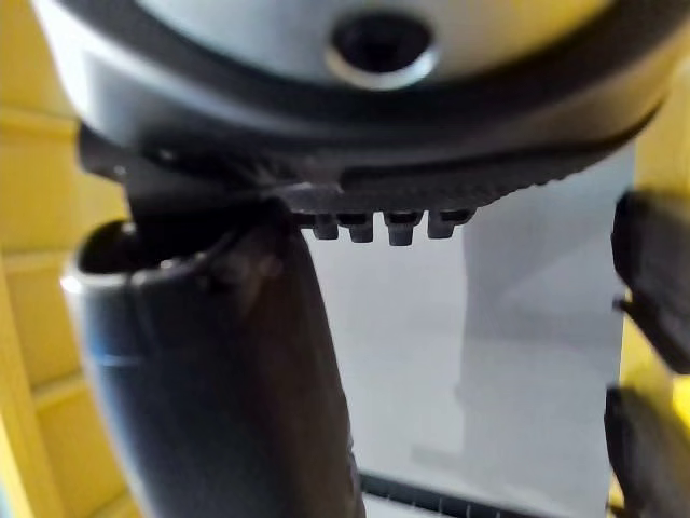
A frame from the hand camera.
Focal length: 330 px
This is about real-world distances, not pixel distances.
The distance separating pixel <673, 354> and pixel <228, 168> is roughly 107 millimeters.
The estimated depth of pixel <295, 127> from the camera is 52 millimeters.
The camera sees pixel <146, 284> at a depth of 46 millimeters.
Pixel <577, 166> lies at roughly 51 millimeters from the camera.
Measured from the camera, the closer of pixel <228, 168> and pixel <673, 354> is pixel <228, 168>.
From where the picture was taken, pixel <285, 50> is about 46 millimeters away.
